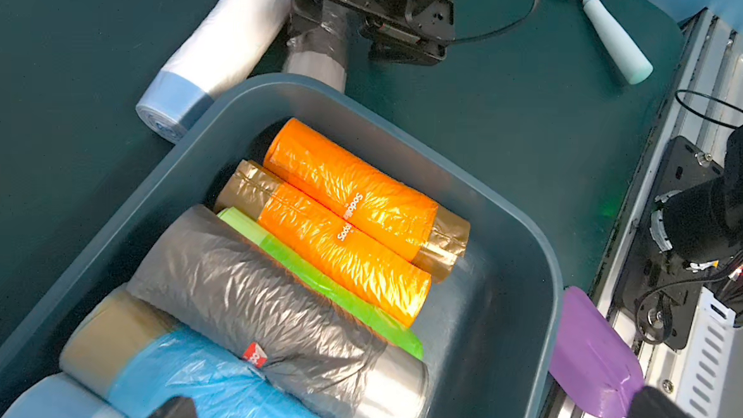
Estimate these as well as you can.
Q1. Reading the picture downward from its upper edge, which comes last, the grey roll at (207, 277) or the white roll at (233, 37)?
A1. the grey roll

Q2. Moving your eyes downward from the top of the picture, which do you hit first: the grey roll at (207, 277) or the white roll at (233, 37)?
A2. the white roll

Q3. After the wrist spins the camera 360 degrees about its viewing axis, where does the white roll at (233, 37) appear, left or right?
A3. left

